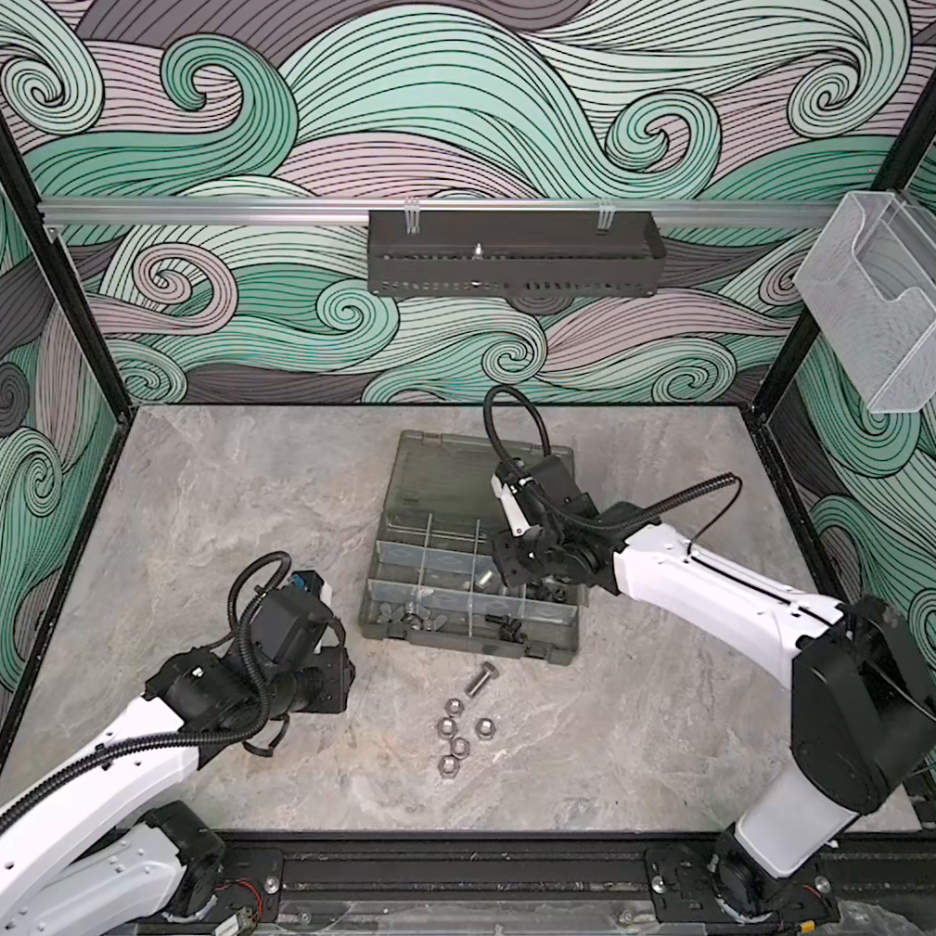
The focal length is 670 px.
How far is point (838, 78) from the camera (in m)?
0.844
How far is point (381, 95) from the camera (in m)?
0.866
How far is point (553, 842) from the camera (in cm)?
78.6
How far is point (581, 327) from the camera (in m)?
1.159
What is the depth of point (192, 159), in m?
0.933
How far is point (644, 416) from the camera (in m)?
1.235
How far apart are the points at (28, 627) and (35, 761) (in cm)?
21.2
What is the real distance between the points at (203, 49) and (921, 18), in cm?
85.4
